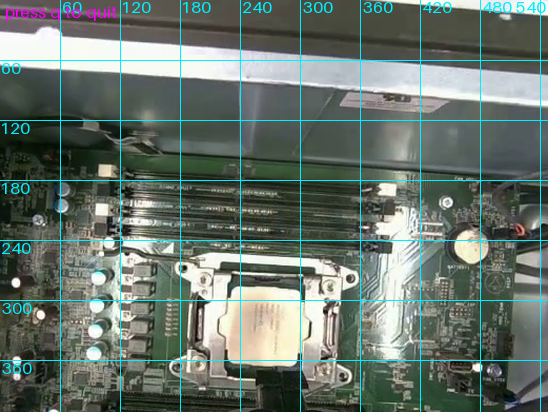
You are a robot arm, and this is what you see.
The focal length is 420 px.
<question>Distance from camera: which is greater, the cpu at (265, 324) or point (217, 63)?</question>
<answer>cpu at (265, 324)</answer>
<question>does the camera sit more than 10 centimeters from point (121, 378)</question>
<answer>yes</answer>
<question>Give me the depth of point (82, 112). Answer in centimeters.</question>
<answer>17.5</answer>
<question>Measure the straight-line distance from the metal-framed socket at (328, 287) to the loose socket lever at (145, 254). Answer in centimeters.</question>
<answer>10.4</answer>
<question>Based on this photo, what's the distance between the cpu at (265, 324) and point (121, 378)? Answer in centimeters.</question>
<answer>8.8</answer>
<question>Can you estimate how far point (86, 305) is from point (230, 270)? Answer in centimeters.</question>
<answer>8.4</answer>
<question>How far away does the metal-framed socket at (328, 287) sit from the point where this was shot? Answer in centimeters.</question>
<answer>23.1</answer>
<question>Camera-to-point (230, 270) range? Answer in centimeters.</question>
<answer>22.9</answer>
